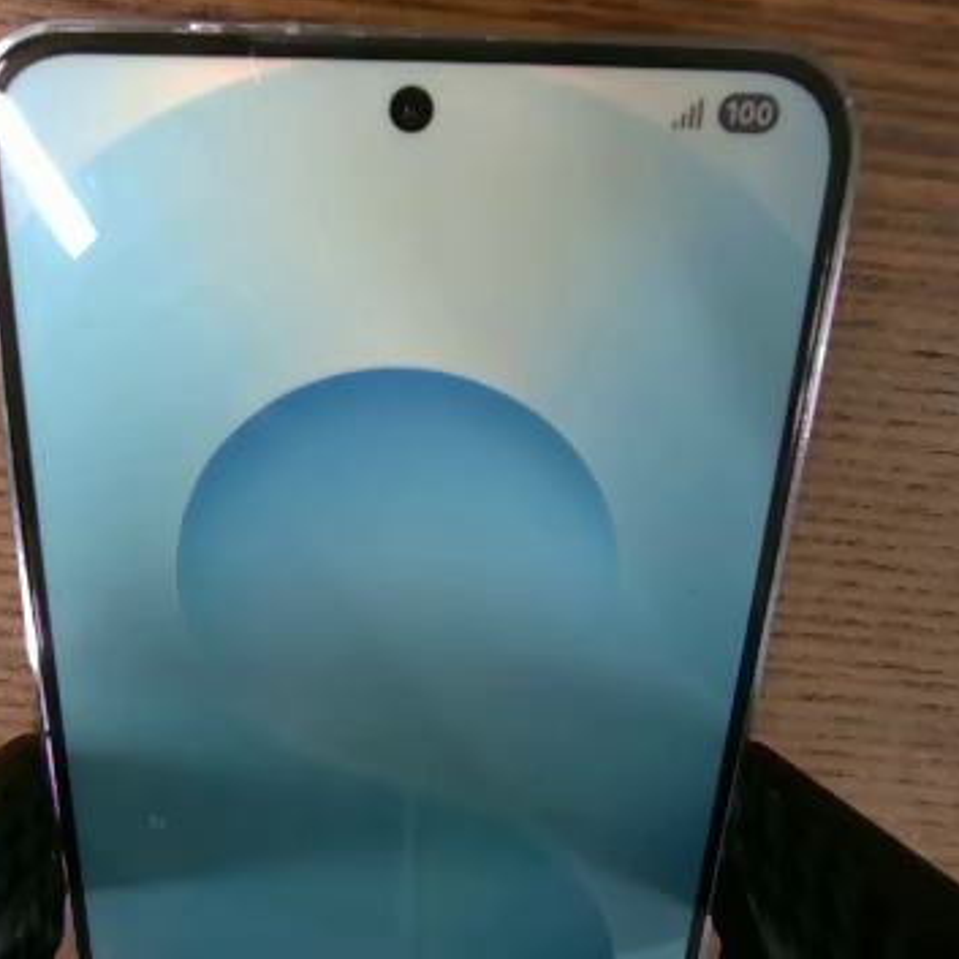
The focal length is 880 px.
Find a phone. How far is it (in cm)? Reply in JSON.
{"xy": [414, 275], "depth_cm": 7.4}
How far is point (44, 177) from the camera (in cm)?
7.1
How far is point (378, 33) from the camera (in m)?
0.07
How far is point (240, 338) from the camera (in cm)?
7.6
